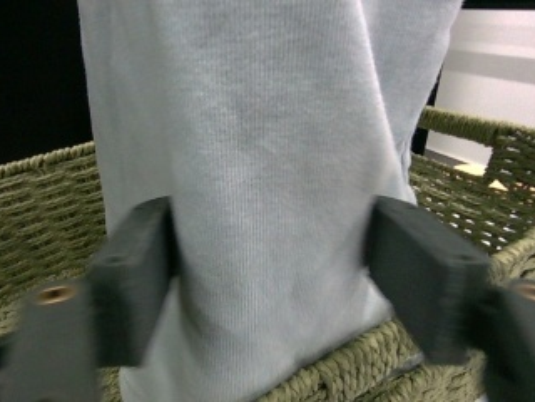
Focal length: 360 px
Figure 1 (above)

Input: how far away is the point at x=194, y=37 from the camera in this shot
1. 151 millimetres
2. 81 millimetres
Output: 2.
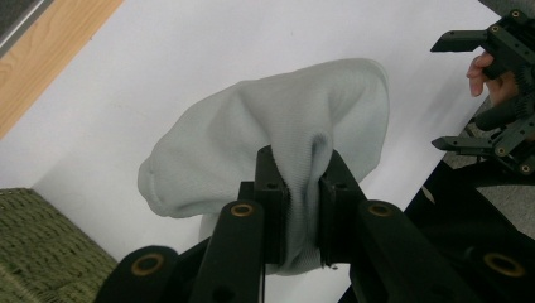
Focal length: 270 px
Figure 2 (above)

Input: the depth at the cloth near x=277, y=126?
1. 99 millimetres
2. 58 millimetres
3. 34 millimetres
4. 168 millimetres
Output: 1.
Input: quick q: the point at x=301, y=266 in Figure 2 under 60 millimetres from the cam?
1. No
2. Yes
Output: 1.
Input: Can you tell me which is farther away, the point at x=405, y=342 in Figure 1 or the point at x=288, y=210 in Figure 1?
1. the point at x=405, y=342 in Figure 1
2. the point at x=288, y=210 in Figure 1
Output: 1.
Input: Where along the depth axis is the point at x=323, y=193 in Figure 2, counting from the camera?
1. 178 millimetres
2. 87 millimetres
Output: 2.
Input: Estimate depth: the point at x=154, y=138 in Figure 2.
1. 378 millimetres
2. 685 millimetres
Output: 1.
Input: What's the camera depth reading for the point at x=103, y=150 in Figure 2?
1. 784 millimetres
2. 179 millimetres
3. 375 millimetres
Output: 3.
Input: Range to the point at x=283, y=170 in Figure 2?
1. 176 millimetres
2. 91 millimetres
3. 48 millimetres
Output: 2.
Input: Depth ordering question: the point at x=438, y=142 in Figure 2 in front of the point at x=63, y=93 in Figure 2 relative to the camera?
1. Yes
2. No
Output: 1.
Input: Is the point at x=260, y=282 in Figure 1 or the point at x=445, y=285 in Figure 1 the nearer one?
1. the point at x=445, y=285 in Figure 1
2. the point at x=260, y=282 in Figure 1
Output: 1.
